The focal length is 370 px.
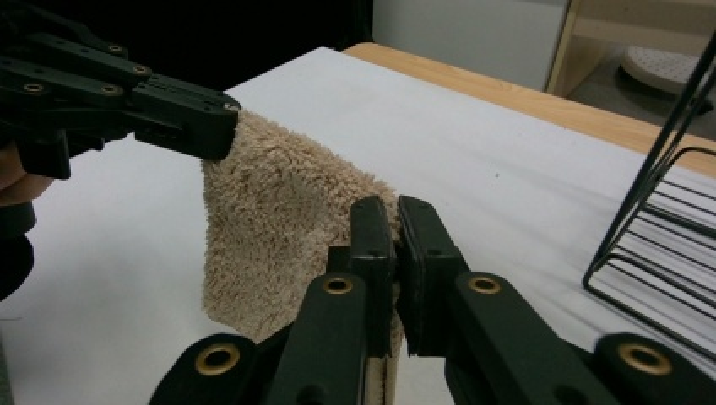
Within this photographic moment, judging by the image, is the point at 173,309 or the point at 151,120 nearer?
the point at 151,120

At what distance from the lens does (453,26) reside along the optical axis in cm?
151.6

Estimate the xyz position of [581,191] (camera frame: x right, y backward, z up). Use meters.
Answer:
(0.199, -0.323, 0.009)

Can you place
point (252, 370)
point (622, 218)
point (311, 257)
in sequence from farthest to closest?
point (622, 218)
point (311, 257)
point (252, 370)

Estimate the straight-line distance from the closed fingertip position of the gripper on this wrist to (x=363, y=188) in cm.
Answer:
2.1

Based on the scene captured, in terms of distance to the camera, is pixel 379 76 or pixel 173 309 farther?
pixel 379 76

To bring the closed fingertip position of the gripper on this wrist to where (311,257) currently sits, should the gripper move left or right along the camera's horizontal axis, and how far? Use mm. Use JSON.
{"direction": "left", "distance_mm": 27}

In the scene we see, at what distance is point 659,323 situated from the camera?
0.234m

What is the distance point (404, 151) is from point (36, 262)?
1.174ft

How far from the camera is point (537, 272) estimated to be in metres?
0.269

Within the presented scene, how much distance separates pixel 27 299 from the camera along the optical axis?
294mm

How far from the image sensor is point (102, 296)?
291mm

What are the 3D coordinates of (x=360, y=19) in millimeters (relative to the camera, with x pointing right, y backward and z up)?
(13, -1457, 729)

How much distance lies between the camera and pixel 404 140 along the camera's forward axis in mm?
404

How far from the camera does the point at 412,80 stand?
50.7 cm

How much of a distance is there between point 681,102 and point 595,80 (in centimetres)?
181.2

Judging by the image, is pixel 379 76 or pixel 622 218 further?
pixel 379 76

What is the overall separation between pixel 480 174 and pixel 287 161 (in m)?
0.252

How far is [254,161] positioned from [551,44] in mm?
1458

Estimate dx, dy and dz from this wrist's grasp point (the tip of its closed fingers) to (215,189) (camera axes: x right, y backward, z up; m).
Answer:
(-0.074, -0.056, 0.012)

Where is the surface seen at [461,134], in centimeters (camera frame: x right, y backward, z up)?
(11.4, -40.2, 7.4)

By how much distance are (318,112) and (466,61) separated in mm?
1309

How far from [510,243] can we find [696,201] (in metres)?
0.164

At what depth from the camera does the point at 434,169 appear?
0.364 metres

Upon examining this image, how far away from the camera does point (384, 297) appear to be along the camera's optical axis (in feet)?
0.258

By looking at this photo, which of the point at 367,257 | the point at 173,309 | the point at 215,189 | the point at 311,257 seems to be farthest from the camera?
the point at 173,309

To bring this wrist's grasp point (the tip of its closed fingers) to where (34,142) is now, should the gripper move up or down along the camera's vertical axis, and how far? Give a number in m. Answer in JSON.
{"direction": "up", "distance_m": 0.029}
